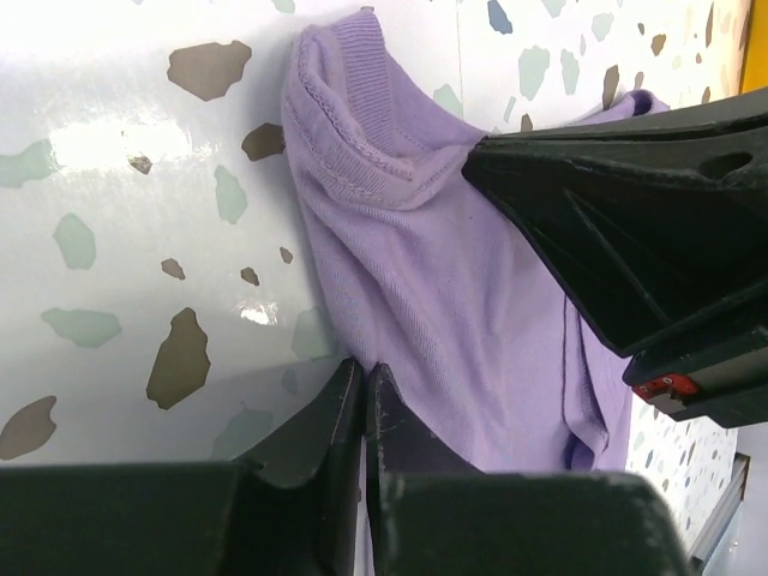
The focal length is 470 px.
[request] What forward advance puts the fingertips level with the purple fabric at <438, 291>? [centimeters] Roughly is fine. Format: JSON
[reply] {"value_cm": 3}
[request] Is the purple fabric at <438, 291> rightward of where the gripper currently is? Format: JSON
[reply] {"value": true}
